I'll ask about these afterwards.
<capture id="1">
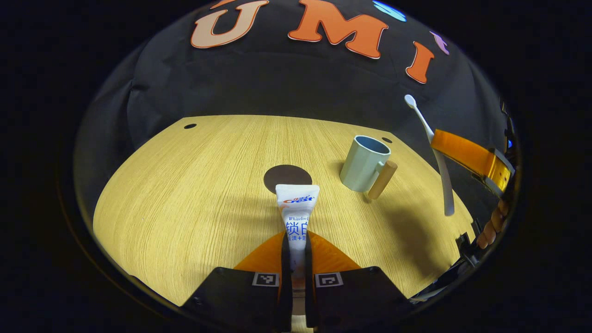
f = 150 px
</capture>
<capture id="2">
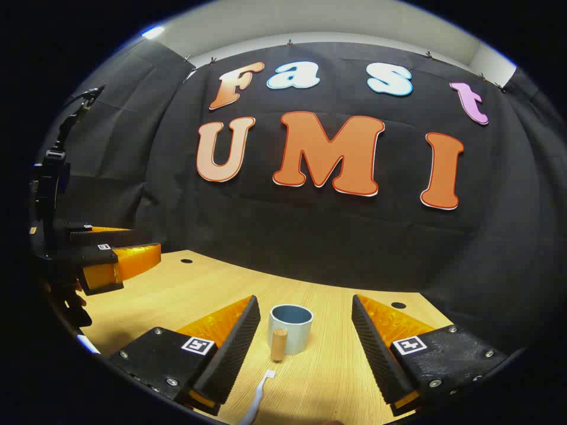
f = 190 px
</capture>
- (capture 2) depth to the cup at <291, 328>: 241 millimeters
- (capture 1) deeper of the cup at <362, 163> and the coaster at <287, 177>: the coaster
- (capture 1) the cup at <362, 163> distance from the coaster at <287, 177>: 154 millimeters
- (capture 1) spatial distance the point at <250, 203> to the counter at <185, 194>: 139 millimeters
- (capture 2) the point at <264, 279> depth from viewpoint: 652 millimeters
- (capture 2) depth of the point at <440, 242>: 485 millimeters
